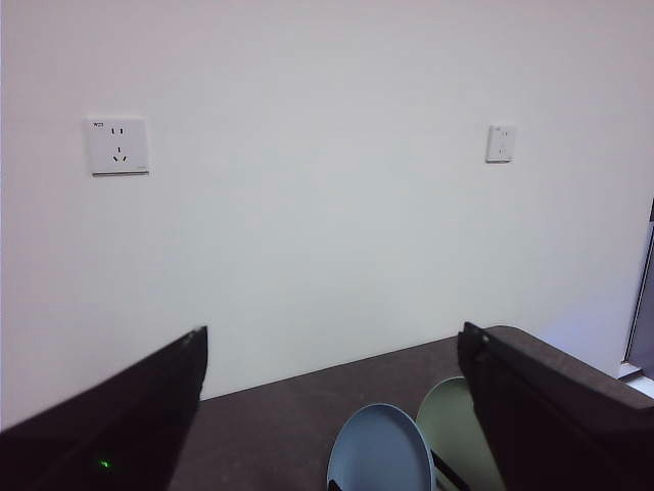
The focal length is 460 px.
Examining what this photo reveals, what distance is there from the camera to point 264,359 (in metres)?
1.006

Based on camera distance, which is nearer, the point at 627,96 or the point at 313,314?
the point at 313,314

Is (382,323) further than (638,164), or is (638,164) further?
(638,164)

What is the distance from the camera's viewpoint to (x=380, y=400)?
97.4 centimetres

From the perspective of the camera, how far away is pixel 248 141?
0.863 meters

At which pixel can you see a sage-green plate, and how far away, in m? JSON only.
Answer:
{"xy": [455, 431], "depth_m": 0.744}

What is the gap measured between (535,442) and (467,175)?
3.591 ft

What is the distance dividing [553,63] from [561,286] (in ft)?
2.131

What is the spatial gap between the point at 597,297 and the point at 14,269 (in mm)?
1578

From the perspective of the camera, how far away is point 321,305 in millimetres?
1036

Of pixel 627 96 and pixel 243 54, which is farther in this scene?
pixel 627 96

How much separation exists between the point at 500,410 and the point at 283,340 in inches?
36.84

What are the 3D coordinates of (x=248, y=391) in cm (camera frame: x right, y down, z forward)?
(-18.4, 31.0, 99.4)

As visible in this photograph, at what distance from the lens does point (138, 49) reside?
0.742 metres

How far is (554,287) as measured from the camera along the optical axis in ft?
4.603

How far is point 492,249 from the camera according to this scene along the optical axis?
1.235 m

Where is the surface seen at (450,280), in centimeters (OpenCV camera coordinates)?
(29.7, 8.9, 119.7)

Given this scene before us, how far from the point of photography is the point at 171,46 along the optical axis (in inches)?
30.05
